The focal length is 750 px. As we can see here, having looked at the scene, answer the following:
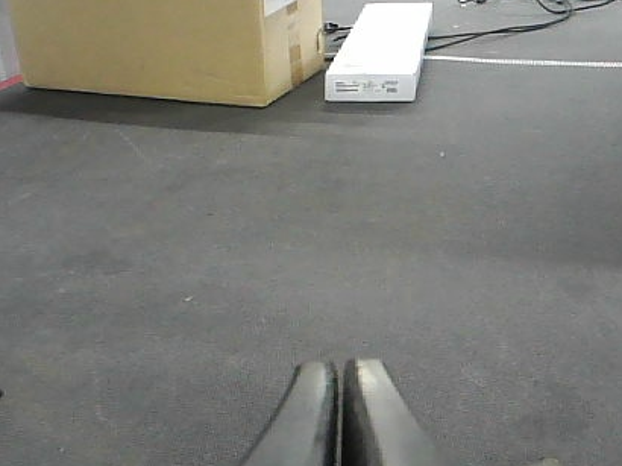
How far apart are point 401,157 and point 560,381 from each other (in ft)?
1.516

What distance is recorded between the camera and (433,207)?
2.617 ft

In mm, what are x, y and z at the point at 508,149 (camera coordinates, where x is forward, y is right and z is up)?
(941, 251, 106)

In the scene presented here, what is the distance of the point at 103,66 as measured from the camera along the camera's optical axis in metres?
1.214

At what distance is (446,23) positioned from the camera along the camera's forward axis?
165.1 cm

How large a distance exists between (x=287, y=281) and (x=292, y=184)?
0.225 metres

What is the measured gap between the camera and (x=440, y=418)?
1.639 ft

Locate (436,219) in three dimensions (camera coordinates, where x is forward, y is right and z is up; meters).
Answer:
(0.771, 0.130, 0.014)

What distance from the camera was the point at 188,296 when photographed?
65.9 centimetres

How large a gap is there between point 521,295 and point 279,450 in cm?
56.6

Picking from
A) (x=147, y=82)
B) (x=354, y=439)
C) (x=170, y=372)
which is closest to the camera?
(x=354, y=439)

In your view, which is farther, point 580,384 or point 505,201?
point 505,201

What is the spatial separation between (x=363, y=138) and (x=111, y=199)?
0.339m

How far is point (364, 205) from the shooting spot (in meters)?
0.810

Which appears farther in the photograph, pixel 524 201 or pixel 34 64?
pixel 34 64

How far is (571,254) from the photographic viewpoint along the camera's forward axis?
69.1 cm

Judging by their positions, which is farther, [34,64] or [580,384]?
[34,64]

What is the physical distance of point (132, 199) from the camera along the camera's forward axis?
2.818ft

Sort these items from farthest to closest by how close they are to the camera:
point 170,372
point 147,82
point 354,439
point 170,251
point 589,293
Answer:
point 147,82 → point 170,251 → point 589,293 → point 170,372 → point 354,439

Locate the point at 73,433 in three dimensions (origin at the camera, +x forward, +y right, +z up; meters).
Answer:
(0.512, -0.159, -0.134)

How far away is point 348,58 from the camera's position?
1.207 meters

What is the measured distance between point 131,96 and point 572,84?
0.708 m

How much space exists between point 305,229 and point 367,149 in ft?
0.787
